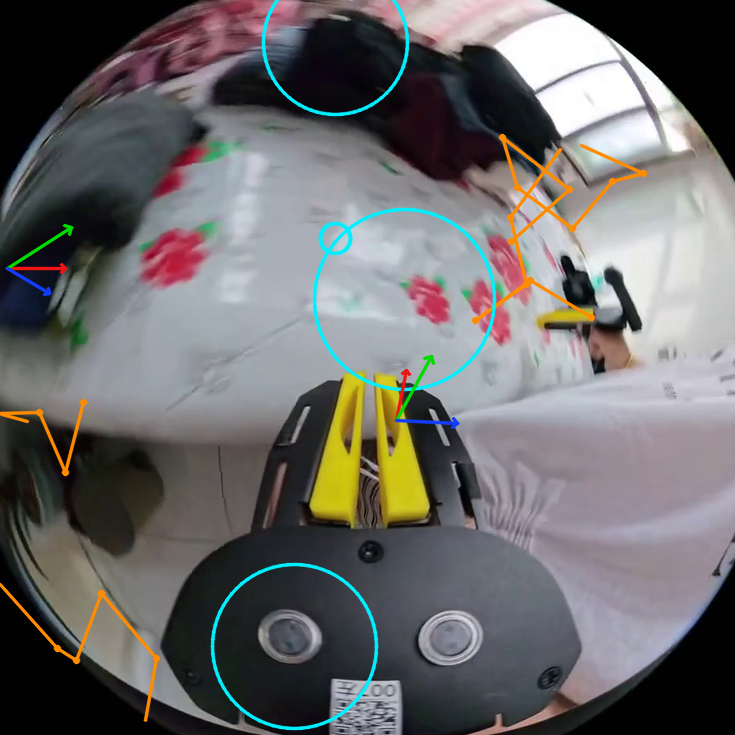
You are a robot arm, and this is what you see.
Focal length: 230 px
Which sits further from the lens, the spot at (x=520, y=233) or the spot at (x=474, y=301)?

The spot at (x=520, y=233) is the farther one.

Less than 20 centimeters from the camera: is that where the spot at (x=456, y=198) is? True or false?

False

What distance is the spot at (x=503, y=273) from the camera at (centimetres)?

I'd estimate 27.4 centimeters.

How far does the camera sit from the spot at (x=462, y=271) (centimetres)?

Maybe 22.7 centimeters.

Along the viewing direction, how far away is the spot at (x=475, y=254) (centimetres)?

Roughly 24.7 centimeters.

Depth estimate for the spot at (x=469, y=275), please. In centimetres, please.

Close to 23.2 centimeters.

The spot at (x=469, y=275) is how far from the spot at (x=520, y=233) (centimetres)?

I get 30.0 centimeters.

